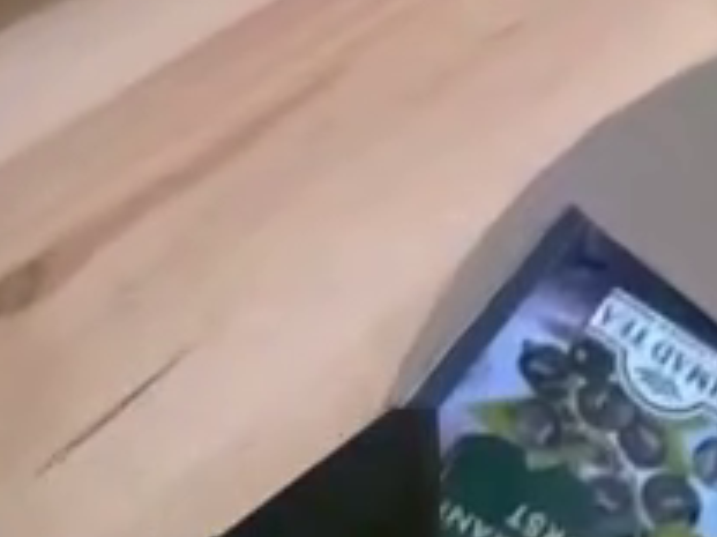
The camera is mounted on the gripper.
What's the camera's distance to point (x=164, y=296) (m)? 0.196
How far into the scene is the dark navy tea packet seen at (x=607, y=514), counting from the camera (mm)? 179
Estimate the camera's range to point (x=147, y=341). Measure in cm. 19.1
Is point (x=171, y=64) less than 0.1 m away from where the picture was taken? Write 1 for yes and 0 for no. 0
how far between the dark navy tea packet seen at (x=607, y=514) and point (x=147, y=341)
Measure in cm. 8.1
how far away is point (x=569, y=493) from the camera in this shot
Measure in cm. 18.0
